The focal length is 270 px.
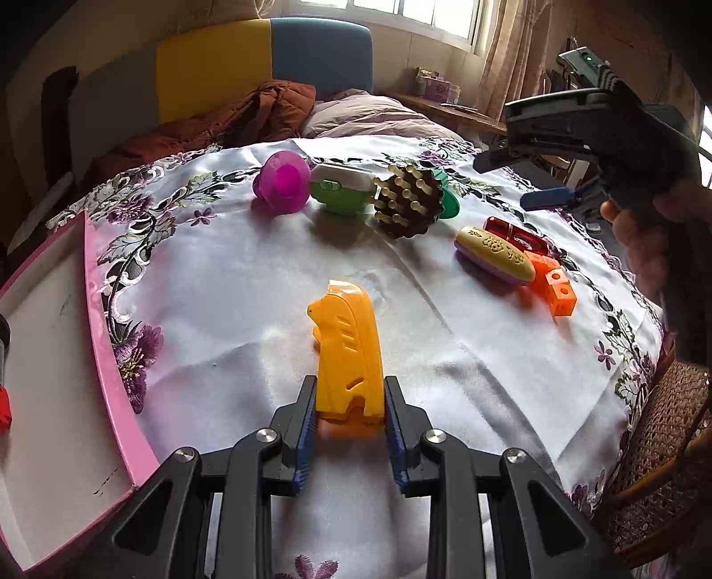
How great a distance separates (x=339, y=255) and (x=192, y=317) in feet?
0.36

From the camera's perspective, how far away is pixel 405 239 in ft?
0.73

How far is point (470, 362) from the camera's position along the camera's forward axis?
148 millimetres

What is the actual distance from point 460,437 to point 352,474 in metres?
0.06

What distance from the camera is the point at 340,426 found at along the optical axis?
0.12 m

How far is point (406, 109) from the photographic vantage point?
0.56 metres

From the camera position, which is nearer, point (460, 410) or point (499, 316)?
point (460, 410)

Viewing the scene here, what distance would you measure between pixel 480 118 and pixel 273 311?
1264 mm

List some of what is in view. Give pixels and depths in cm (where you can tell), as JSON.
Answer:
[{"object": "peg brush", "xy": [407, 205]}, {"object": "cloth-covered table", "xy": [249, 285], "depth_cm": 16.8}, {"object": "round cap", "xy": [281, 187], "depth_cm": 21.3}, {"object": "tray", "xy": [103, 339]}]

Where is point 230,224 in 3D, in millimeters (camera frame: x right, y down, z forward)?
(-101, -74, 209)

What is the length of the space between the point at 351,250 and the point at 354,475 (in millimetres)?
153

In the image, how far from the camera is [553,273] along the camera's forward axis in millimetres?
191

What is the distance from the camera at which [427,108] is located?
799 millimetres

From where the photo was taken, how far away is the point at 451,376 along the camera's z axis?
0.463 feet

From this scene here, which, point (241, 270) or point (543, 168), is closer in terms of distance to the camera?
point (241, 270)

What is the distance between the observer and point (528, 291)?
0.659 feet

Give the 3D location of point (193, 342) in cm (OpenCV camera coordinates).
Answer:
(-8.9, 1.8, 13.7)

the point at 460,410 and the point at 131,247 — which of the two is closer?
the point at 460,410
